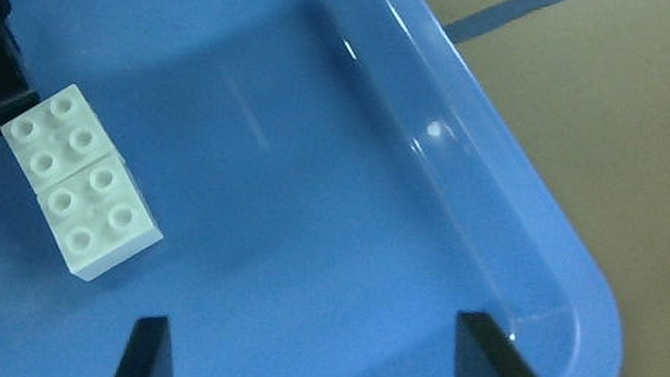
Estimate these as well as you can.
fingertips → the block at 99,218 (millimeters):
106
